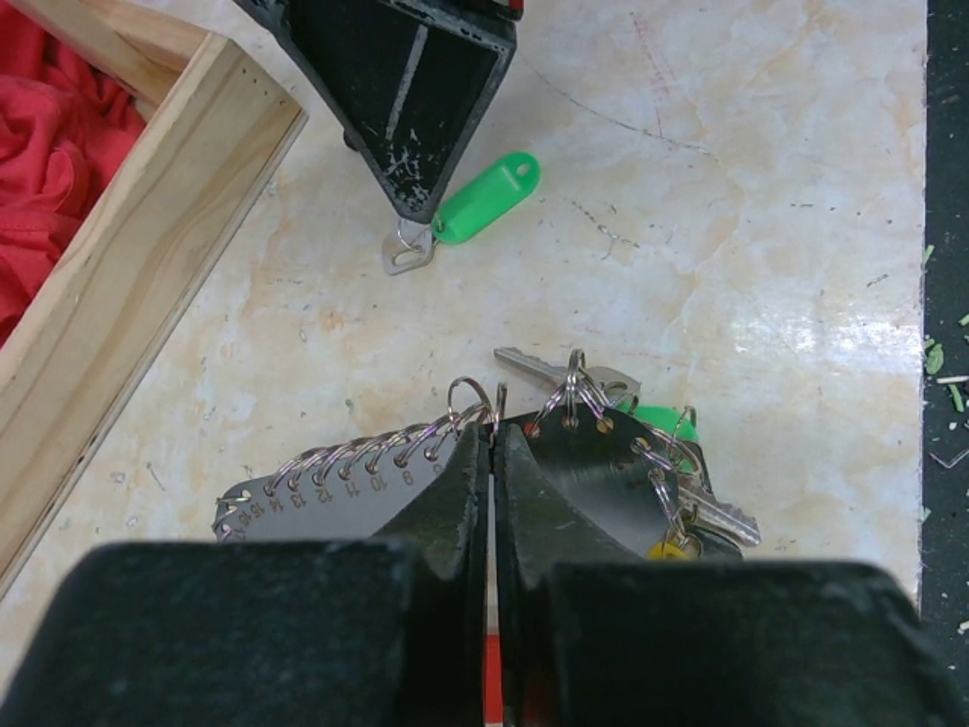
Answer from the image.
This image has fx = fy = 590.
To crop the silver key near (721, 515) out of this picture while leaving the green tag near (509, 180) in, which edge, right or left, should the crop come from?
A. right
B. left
A
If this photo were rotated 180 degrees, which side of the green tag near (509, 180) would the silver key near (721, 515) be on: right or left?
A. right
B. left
B
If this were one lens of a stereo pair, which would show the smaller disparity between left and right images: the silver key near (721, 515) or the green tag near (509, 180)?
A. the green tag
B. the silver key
A
